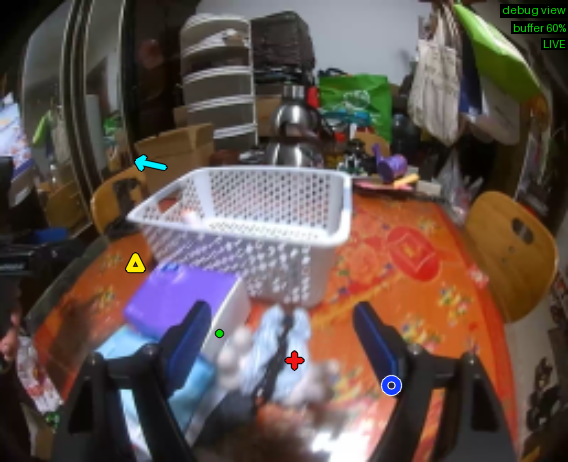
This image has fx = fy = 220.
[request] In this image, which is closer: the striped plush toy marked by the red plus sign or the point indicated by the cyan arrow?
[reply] the striped plush toy marked by the red plus sign
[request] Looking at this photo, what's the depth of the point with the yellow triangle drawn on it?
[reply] approx. 0.38 m
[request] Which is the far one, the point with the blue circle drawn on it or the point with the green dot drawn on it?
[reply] the point with the green dot drawn on it
